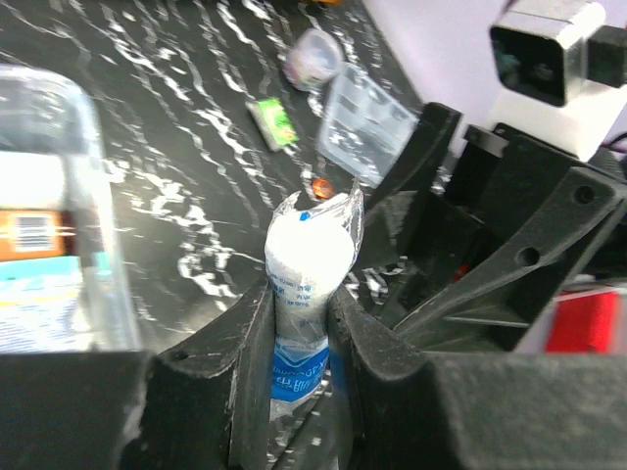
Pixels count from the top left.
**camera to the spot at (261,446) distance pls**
It's about 4.0in away.

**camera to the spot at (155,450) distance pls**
It's about 1.7in away.

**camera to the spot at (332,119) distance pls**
It's about 21.3in away.

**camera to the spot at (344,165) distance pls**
It's about 21.1in away.

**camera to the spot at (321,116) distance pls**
It's about 20.9in away.

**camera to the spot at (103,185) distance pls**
It's about 9.1in away.

